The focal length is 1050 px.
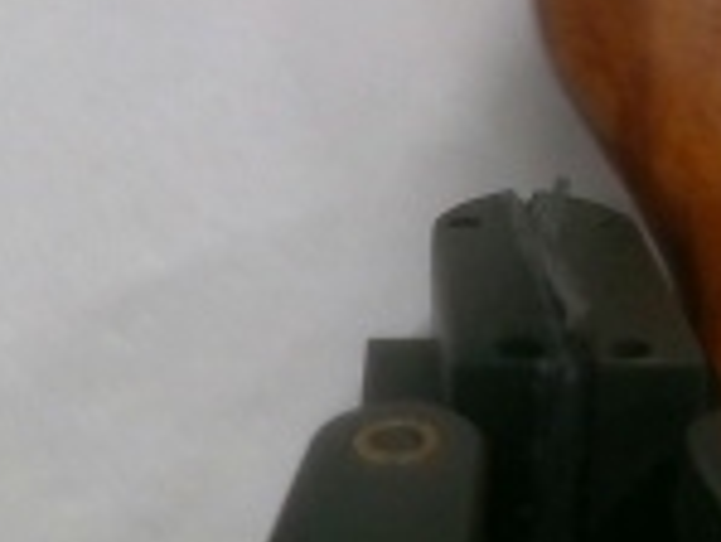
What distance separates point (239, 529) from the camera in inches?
4.37

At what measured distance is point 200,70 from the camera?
0.389 ft

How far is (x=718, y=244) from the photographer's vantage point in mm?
98

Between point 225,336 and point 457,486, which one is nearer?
point 457,486

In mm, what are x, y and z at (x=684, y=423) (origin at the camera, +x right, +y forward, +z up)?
(26, 82, -12)

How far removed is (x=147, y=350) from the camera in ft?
0.373

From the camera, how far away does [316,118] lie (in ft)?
0.387

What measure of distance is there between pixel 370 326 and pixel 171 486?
27mm

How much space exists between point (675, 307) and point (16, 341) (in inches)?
2.67

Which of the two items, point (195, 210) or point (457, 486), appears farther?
point (195, 210)

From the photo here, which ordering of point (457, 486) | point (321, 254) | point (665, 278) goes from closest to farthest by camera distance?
point (457, 486)
point (665, 278)
point (321, 254)

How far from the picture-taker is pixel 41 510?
11.1 cm

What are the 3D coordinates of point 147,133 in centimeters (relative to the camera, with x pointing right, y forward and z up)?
(-2.2, 11.7, 1.4)

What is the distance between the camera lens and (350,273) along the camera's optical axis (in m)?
0.115

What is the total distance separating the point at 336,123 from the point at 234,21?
0.015 metres

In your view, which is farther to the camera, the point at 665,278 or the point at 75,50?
the point at 75,50

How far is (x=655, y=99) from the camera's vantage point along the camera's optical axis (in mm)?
100

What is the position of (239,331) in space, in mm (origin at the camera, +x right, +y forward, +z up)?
(-13, 114, -7)

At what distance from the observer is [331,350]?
0.114 metres

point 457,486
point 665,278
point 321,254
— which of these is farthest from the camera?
point 321,254

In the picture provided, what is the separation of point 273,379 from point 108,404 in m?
0.017
